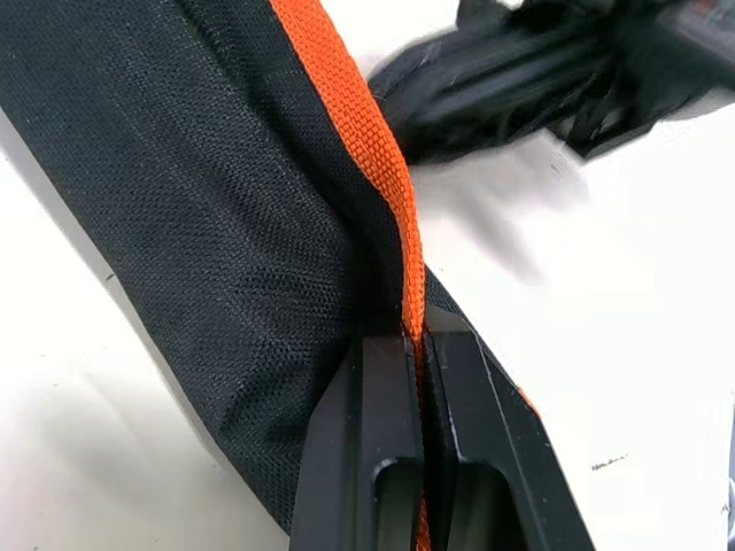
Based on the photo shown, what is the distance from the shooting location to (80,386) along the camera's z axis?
81 millimetres

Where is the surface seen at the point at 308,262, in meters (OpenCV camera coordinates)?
(-0.012, -0.003, 0.094)

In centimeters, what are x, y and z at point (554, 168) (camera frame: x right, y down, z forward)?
(7.4, -4.3, 17.9)

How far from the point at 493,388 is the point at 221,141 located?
0.071 meters

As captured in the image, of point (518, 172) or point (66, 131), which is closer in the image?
point (66, 131)

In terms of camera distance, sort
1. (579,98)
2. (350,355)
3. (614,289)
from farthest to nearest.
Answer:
(614,289) → (579,98) → (350,355)

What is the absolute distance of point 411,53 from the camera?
108 mm

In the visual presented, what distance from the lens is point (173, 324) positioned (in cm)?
8.7

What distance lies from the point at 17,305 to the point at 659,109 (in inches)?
6.29

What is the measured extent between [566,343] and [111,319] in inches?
4.75

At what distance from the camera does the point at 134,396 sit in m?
0.084

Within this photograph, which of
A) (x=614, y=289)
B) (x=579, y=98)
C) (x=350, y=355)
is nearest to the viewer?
(x=350, y=355)

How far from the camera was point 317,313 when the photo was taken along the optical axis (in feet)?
0.298

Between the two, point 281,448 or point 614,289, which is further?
point 614,289

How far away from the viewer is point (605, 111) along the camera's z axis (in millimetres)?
128

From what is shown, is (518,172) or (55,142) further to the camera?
(518,172)

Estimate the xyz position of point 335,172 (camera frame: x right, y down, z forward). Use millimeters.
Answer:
(-7, -22, 96)

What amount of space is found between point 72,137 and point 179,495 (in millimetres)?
73

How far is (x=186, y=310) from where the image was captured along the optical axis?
0.284 ft

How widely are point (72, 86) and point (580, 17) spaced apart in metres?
0.119

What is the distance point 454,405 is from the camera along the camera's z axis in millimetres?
63

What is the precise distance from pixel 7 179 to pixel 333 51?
7.3 centimetres

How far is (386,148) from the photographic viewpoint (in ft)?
0.283
